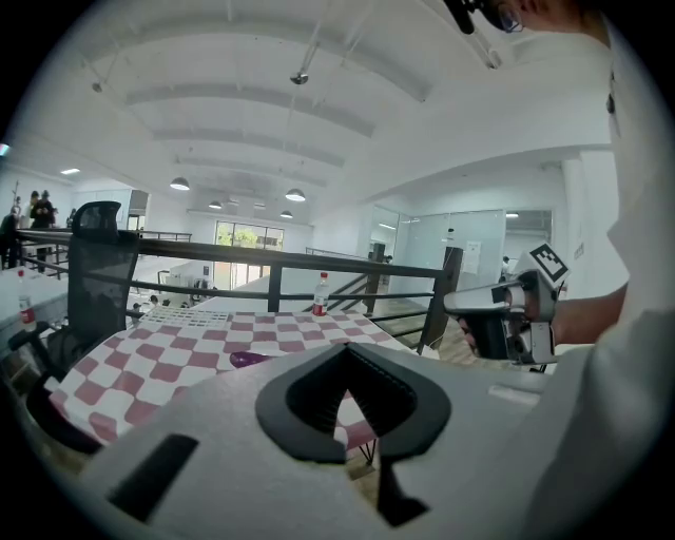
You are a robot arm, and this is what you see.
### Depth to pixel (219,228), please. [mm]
5454 millimeters.

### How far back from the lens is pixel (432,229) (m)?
3.889 meters.

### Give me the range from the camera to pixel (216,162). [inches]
145.0 inches.

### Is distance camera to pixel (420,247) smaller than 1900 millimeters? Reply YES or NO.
NO.

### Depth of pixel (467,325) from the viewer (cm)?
18.2 centimeters.

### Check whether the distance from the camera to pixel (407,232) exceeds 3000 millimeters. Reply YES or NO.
YES.

